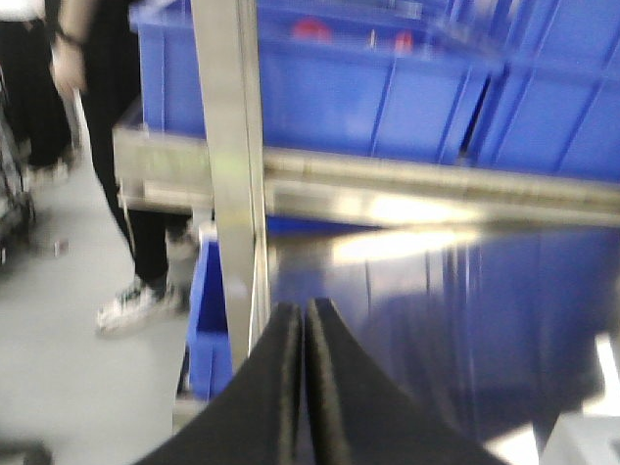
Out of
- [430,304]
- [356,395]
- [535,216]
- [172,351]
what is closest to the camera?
[356,395]

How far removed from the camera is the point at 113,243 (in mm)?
1940

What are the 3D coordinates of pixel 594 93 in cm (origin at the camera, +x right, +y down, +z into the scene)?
(38.1, -18.7, 65.5)

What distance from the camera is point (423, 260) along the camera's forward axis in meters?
0.590

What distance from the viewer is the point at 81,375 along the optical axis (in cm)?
140.1

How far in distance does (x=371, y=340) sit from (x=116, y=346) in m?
1.232

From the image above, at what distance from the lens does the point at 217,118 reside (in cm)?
54.4

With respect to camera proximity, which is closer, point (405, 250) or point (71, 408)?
point (405, 250)

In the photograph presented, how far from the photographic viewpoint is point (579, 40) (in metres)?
0.620

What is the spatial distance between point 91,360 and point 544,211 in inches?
51.20

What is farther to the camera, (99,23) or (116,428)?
(116,428)

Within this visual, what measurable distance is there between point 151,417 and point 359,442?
1.379m

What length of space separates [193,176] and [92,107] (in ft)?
2.126

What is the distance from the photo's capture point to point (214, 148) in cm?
56.3

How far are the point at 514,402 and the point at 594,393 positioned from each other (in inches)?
2.82

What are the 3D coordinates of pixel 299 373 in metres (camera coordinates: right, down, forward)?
(-0.002, 0.028, 0.097)

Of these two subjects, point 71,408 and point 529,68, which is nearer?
point 529,68

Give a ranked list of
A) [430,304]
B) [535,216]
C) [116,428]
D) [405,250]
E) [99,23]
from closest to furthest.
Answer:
[430,304] < [405,250] < [535,216] < [99,23] < [116,428]

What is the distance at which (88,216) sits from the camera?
2103mm

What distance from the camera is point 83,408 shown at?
1310 millimetres

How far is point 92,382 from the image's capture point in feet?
4.534

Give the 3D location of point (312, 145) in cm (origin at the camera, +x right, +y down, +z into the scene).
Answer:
(0.4, -12.2, 67.2)

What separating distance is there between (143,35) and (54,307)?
4.385 ft
